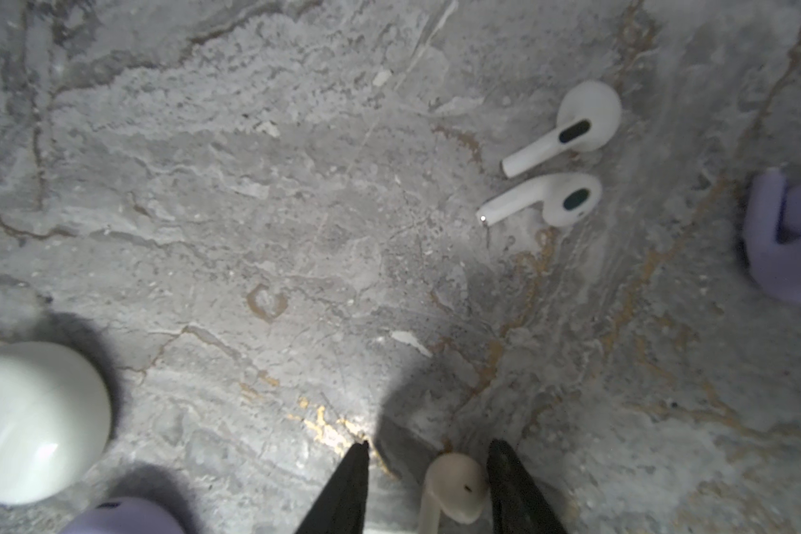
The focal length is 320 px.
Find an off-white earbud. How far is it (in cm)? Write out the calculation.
Position in the image: (568, 192)
Opposite edges: (491, 199), (599, 199)
Size in pixels = 599 - 491 = 108 px
Real size ~ 2.8 cm
Distance from the camera = focal length * real size / size in pixels = 320 * 2.8 / 108 = 8.3 cm
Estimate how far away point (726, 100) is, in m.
0.088
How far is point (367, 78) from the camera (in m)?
0.102
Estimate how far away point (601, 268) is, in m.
0.094
